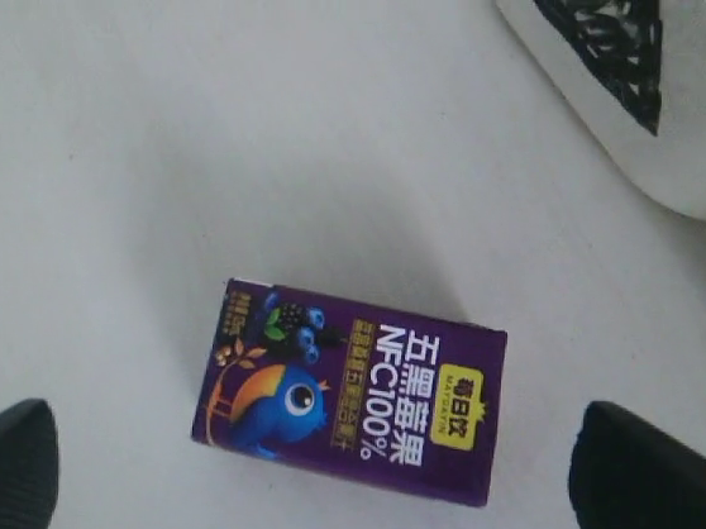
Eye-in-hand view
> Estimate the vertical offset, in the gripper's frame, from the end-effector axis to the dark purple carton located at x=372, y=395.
25 mm down
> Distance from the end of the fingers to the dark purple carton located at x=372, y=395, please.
approximately 65 mm
